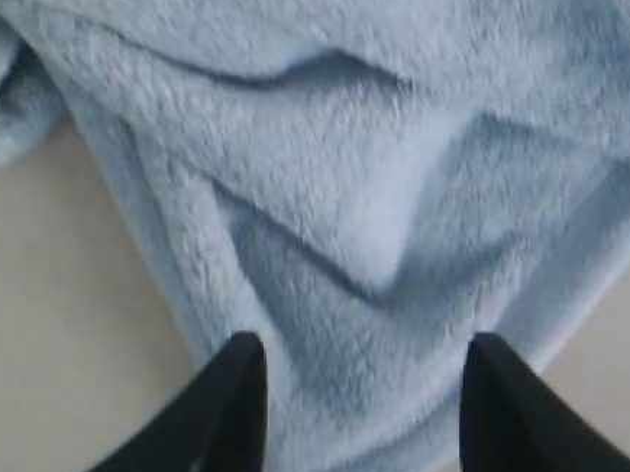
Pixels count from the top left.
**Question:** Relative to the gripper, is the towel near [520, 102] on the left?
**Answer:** No

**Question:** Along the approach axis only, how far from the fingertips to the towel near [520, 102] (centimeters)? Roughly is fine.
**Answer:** 11

